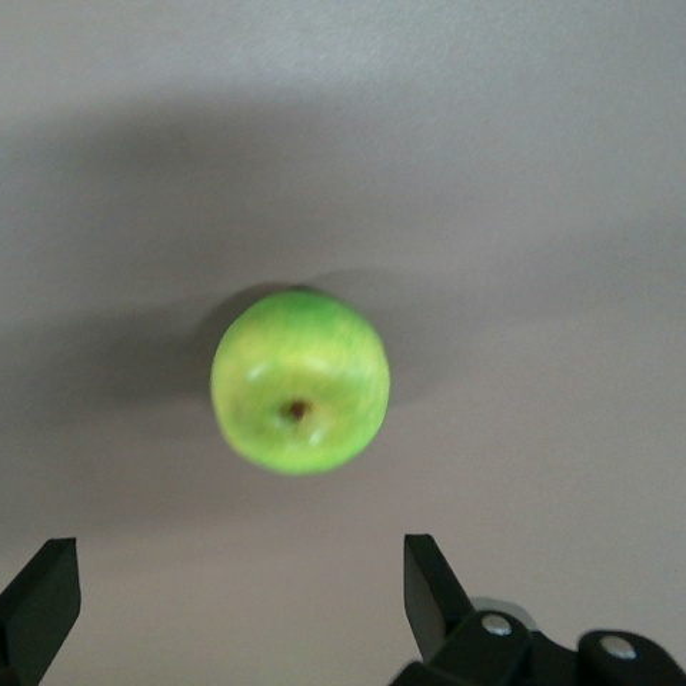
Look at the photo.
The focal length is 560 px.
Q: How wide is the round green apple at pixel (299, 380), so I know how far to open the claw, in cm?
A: 8.1 cm
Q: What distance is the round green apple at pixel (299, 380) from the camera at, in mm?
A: I'd say 236 mm.
